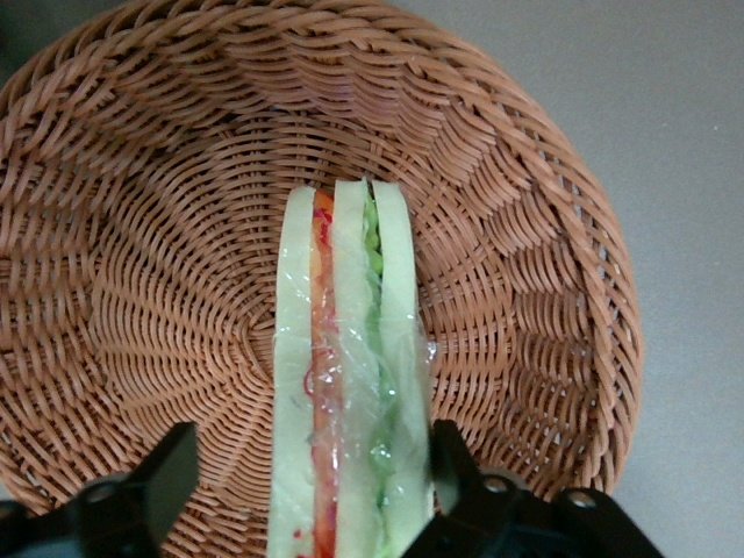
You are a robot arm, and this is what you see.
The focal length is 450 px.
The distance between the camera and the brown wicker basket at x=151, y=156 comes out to 20.5 centimeters.
